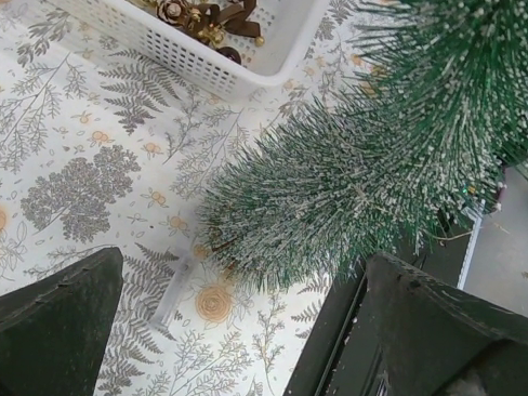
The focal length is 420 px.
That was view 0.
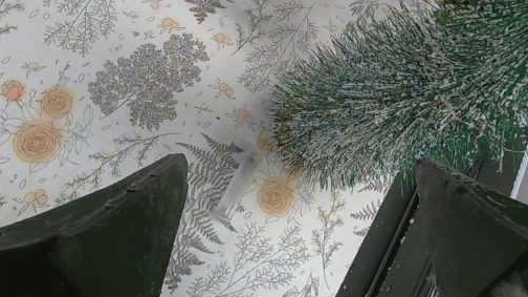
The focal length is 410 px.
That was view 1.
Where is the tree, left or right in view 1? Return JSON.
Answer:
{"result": "right"}
